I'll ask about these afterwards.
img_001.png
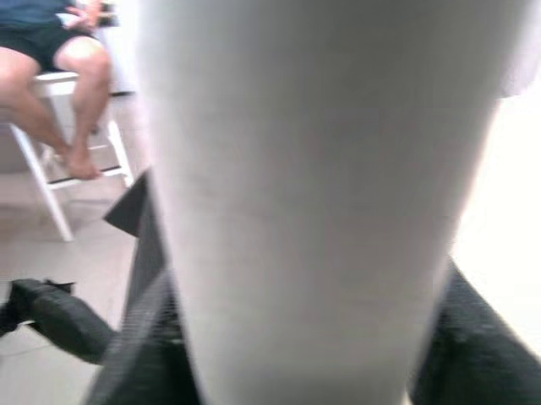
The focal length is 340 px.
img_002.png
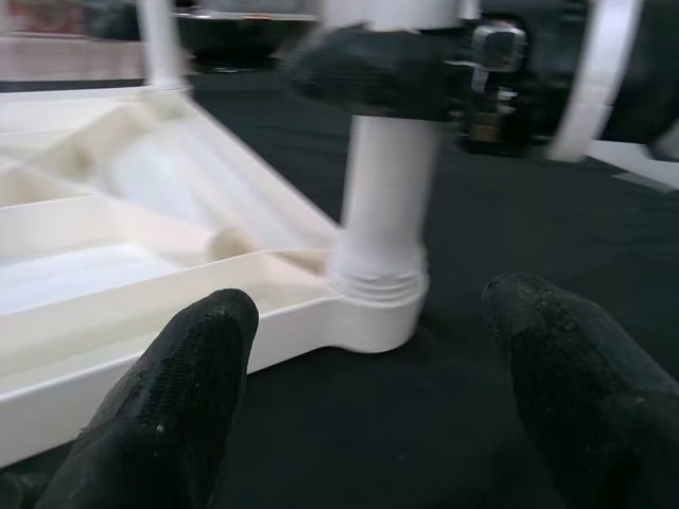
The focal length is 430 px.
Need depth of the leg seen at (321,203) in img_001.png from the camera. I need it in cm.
5 cm
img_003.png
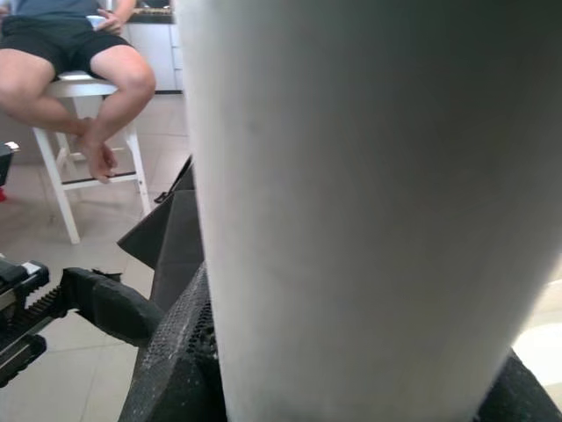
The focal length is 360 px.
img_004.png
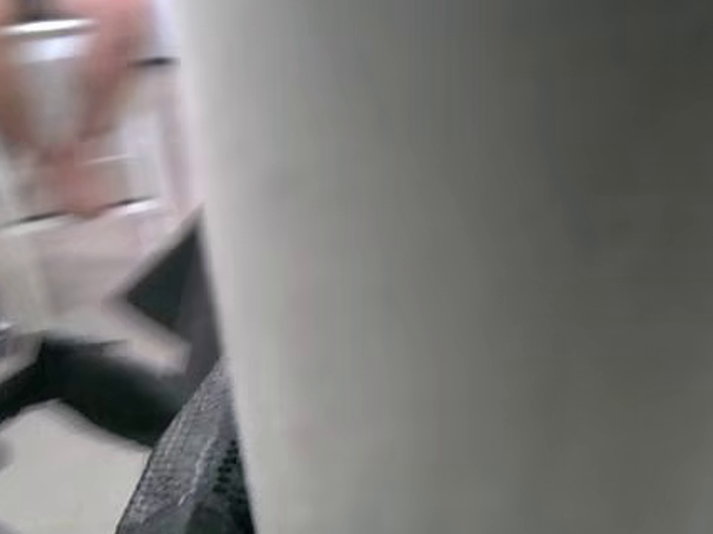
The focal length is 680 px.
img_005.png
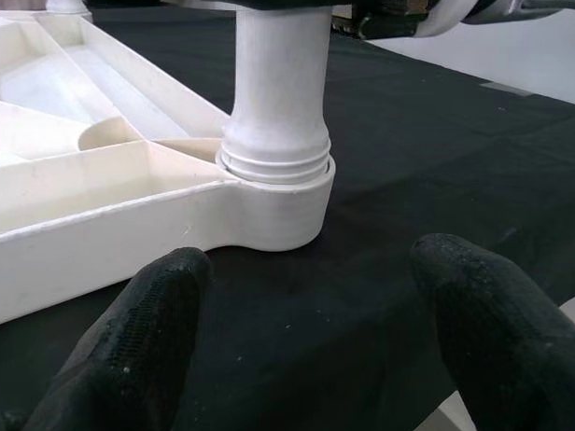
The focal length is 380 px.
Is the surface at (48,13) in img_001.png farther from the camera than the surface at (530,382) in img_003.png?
yes
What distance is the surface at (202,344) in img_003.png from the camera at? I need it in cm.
7 cm
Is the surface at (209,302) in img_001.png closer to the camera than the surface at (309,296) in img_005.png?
yes
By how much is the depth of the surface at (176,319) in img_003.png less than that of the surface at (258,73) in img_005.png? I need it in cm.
7 cm
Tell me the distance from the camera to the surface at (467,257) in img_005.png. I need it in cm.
8 cm
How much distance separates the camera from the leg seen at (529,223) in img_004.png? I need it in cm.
5 cm
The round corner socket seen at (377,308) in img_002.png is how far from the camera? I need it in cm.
20 cm
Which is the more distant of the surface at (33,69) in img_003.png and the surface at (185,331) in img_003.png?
the surface at (33,69) in img_003.png
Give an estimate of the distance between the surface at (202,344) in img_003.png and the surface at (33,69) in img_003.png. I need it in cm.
116 cm
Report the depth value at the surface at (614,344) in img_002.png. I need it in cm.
7 cm
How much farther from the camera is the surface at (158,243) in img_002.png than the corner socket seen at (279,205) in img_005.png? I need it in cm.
10 cm
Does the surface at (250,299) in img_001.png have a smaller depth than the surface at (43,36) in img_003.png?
yes
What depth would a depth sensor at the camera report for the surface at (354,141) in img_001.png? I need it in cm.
5 cm
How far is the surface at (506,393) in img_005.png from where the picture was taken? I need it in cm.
6 cm
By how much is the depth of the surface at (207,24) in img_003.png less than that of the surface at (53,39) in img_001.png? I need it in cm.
93 cm
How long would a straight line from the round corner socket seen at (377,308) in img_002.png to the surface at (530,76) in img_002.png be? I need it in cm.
12 cm
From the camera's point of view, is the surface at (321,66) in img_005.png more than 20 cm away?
no
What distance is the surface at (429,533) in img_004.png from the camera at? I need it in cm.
6 cm
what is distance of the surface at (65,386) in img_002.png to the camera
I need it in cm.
15 cm
